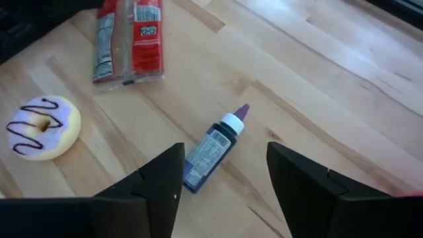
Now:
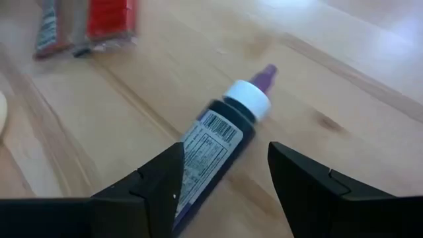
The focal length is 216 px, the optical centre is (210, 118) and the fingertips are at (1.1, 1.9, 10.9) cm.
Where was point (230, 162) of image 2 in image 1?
[223, 156]
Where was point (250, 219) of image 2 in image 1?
[231, 184]
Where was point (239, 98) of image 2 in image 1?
[228, 123]
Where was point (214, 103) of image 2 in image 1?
[215, 125]
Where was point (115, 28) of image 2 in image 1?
[151, 69]
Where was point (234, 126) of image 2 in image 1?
[226, 138]
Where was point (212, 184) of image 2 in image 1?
[214, 167]
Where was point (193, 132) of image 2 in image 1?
[207, 141]
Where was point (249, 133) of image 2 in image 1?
[233, 142]
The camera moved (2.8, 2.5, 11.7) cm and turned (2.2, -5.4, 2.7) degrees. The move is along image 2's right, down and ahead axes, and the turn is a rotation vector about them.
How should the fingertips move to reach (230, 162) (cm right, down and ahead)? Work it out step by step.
In image 1: (223, 156)
Lens distortion: small
Corrected for the turn = (223, 156) rotated by (-2.2, 5.4, -2.7) degrees = (246, 164)
Shift in x = 246 - 230 = 16 px
Pixels from centre = 246 - 210 = 36 px
Depth = (focal length * move right - pixels from centre * move ahead) / shift = (216 * 2.8 - 36 * 11.7) / 16 = (604.8 - 421.2) / 16 = 183.6 / 16 = 11.5 cm
Right of the camera = (x - centre x) * depth / focal length = (230 - 210) * 11.5 / 216 = 1.1 cm
Down from the camera = (y - centre y) * depth / focal length = (162 - 118) * 11.5 / 216 = 2.3 cm
From the fingertips = (right, down, depth) - fingertips = (1.1, 2.3, 11.5) - (1.1, 1.9, 10.9) = (0.0, 0.4, 0.6) cm
Between the fingers? yes
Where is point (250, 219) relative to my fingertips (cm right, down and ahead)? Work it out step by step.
In image 1: (231, 184)
Lens distortion: small
Corrected for the turn = (231, 184) rotated by (-2.2, 5.4, -2.7) degrees = (256, 193)
Shift in y = 193 - 219 = -26 px
Pixels from centre = 193 - 118 = 75 px
Depth = (focal length * move down - pixels from centre * move ahead) / shift = (216 * 2.5 - 75 * 11.7) / (-26) = (540 - 877.5) / (-26) = -337.5 / (-26) = 13.0 cm
Right of the camera = (x - centre x) * depth / focal length = (250 - 210) * 13.0 / 216 = 2.4 cm
Down from the camera = (y - centre y) * depth / focal length = (219 - 118) * 13.0 / 216 = 6.1 cm
From the fingertips = (right, down, depth) - fingertips = (2.4, 6.1, 13.0) - (1.1, 1.9, 10.9) = (1.3, 4.2, 2.1) cm
Between the fingers? no
